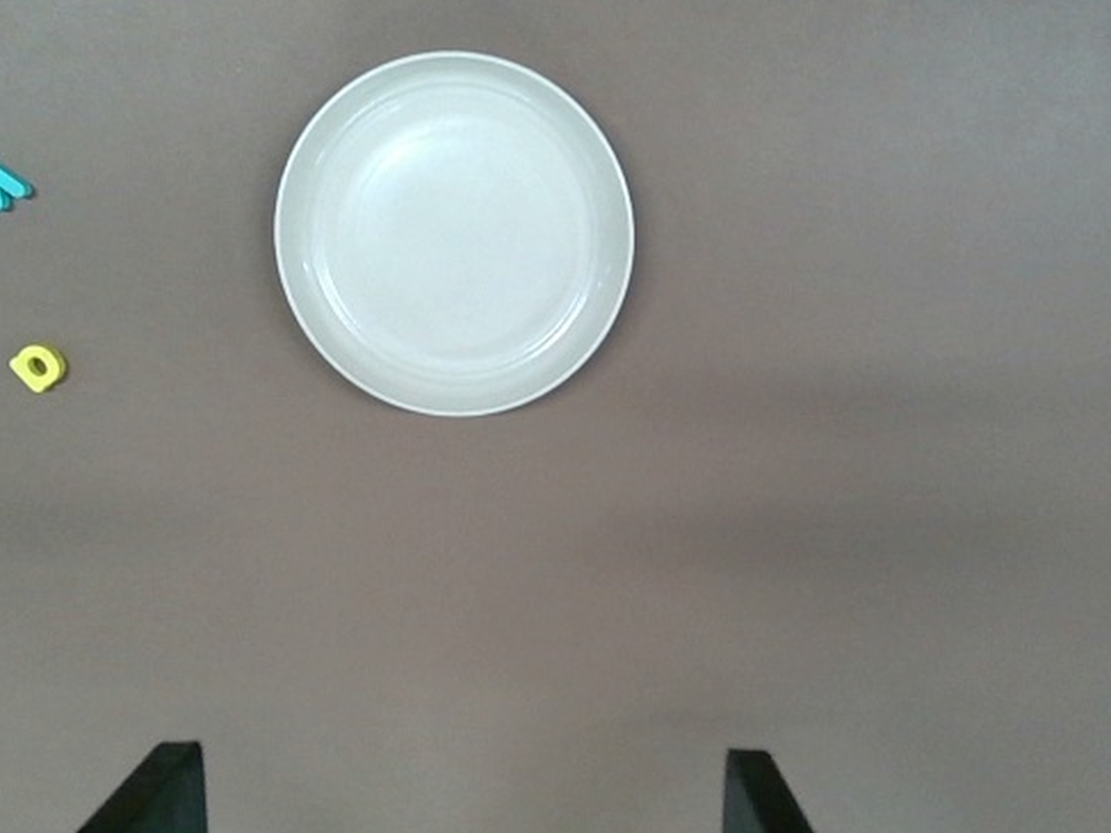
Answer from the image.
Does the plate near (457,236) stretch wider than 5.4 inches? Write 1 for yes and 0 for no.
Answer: 1
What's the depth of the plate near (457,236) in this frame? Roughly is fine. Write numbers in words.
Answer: twenty inches
